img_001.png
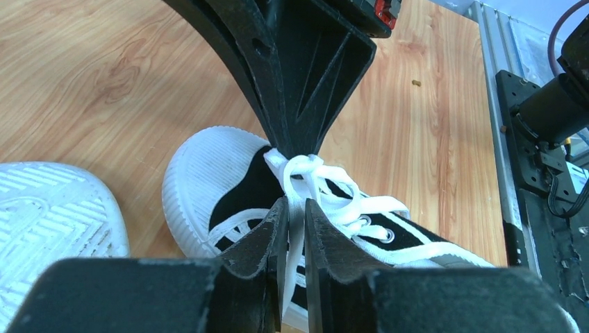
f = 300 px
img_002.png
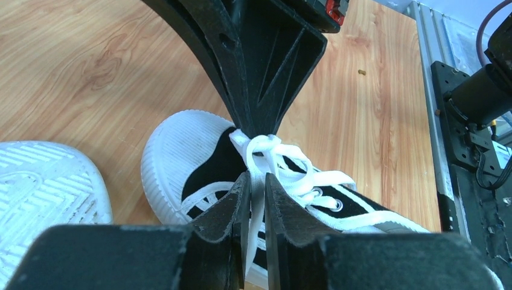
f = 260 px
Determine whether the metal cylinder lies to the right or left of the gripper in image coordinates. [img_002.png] right
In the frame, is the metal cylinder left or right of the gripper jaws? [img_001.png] right
